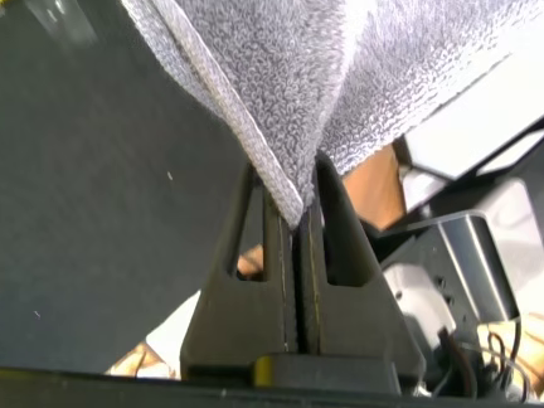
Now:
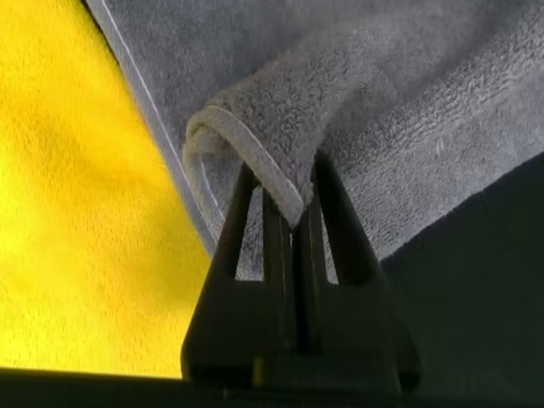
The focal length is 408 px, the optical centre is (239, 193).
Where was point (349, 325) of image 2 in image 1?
on the gripper
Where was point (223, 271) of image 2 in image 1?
on the gripper
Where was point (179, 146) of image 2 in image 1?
out of view
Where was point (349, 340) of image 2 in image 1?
on the gripper
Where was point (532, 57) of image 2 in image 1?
out of view
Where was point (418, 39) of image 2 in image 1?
out of view
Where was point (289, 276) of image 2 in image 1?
on the gripper
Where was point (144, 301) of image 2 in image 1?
out of view
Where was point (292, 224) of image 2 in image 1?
on the gripper
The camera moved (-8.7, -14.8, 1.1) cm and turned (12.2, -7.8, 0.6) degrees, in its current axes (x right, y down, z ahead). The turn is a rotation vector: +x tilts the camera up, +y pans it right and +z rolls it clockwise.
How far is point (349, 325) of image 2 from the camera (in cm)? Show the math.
In image 1: it moves with the camera, so can't triangulate
Estimated depth: about 7.7 cm
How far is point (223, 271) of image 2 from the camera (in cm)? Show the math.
In image 1: it moves with the camera, so can't triangulate
Estimated depth: about 8.9 cm
